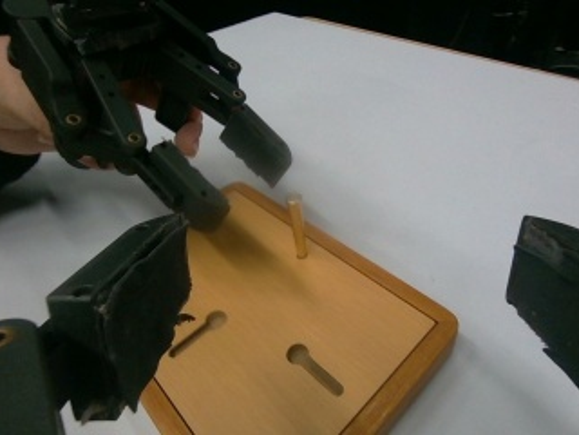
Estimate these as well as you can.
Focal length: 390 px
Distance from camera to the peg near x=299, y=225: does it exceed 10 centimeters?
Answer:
yes
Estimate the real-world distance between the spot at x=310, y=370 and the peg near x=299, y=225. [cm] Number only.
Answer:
7.0
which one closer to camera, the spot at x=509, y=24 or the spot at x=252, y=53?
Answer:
spot at x=252, y=53
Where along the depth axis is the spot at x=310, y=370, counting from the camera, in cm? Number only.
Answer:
16.4
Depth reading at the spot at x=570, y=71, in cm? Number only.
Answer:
173.0
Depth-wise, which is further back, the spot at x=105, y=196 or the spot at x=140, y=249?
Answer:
spot at x=105, y=196
